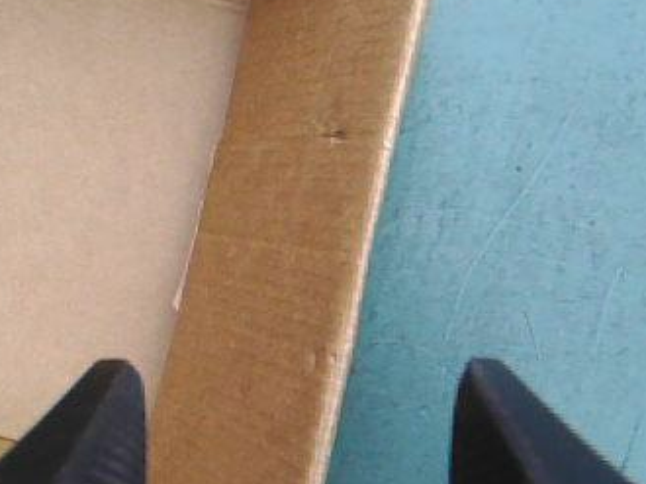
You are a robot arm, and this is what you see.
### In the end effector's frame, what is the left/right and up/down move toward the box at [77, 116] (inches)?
2.9 inches to the left, 1.1 inches down

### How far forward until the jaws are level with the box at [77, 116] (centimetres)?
22.1 centimetres

